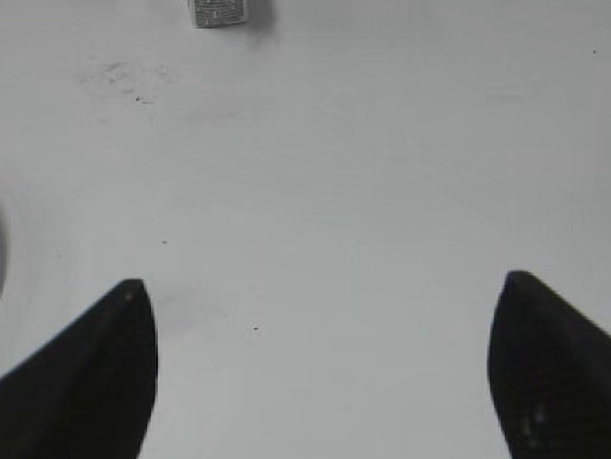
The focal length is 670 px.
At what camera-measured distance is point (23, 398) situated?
84 millimetres

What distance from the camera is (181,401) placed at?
34.1cm

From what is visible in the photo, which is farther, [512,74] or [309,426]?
[512,74]

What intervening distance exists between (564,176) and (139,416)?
1.152ft

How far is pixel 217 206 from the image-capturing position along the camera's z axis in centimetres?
40.6

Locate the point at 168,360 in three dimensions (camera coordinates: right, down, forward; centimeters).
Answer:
(-7.0, 6.7, 35.3)

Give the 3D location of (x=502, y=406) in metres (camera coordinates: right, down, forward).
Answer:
(0.034, 0.031, 0.117)

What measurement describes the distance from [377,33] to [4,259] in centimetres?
29.5

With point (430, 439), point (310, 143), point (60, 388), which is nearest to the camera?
point (60, 388)

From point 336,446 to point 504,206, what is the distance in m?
0.17

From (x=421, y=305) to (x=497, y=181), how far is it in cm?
10.0

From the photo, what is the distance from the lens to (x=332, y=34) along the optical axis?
1.616ft

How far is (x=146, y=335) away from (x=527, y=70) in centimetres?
41.1

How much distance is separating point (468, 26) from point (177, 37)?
0.22m

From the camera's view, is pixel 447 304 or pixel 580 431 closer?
pixel 580 431

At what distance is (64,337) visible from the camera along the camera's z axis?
0.324 ft

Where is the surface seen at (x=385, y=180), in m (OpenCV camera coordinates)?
(0.050, -0.030, 0.410)

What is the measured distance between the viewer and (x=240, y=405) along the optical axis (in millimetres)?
338

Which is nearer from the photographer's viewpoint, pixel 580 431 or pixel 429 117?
pixel 580 431

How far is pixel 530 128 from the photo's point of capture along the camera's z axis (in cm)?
42.8

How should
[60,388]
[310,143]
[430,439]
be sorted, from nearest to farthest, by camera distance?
[60,388] → [430,439] → [310,143]

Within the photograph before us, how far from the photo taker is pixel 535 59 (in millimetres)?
465

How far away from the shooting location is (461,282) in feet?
1.20
